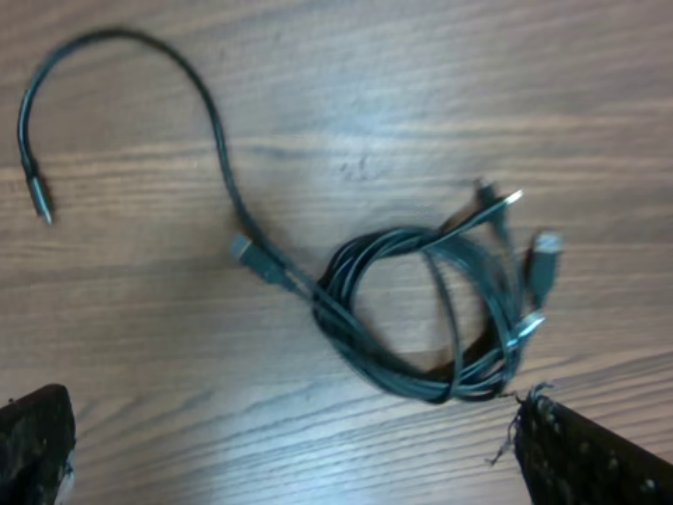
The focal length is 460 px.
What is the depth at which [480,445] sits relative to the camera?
325mm

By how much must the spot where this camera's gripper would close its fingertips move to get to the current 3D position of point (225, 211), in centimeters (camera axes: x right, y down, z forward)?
(-6.3, -6.0, 19.2)

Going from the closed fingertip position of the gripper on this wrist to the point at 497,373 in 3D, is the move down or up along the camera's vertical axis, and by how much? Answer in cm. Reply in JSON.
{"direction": "down", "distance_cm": 4.4}

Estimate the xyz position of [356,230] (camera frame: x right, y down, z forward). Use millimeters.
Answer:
(12, -14, 296)

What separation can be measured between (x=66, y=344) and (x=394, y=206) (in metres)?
0.235

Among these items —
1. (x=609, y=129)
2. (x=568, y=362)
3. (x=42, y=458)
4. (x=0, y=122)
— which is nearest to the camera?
(x=42, y=458)

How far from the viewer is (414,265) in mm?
302

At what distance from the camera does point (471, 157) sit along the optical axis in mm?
295

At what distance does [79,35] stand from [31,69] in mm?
36

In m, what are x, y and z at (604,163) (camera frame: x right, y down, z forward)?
(0.170, -0.057, 0.303)

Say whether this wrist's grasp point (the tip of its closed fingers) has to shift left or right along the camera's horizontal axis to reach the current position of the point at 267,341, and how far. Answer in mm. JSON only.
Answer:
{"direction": "left", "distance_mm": 38}

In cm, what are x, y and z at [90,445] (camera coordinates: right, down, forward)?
(-17.1, 13.4, 30.2)

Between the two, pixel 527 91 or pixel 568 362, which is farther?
pixel 568 362

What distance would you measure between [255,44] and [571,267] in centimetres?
24.7

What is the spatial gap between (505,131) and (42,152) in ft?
0.955

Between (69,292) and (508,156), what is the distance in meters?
0.297

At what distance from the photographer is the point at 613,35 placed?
11.48 inches

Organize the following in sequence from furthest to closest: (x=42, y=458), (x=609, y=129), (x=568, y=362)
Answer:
(x=568, y=362) > (x=609, y=129) > (x=42, y=458)

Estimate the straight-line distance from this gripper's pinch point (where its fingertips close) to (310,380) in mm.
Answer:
220

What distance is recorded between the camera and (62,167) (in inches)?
10.77

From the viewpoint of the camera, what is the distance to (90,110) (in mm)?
270

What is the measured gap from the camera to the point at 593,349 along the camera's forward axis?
12.66 inches

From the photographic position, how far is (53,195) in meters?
0.276

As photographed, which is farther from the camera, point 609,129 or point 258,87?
point 609,129

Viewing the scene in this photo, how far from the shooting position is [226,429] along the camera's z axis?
30.8cm

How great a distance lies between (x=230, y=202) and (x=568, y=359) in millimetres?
250
